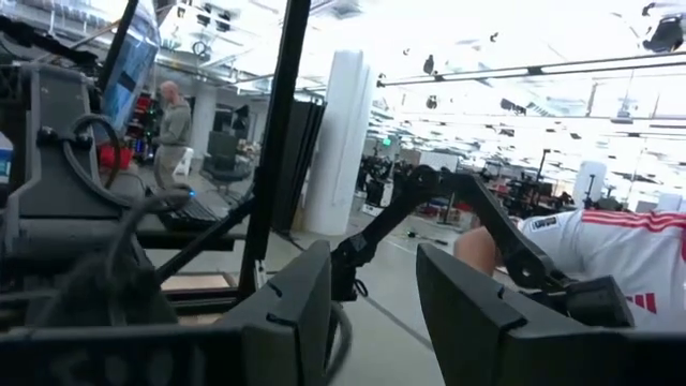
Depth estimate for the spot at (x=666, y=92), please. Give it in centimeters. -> It's 416.8 centimeters away.
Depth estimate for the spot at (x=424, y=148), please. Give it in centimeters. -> It's 548.4 centimeters away.
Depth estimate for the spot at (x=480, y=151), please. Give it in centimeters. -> It's 526.7 centimeters away.
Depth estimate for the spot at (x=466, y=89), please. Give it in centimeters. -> It's 515.2 centimeters away.
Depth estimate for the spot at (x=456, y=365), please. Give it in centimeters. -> It's 7.8 centimeters away.
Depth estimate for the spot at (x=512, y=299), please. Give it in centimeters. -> It's 6.9 centimeters away.
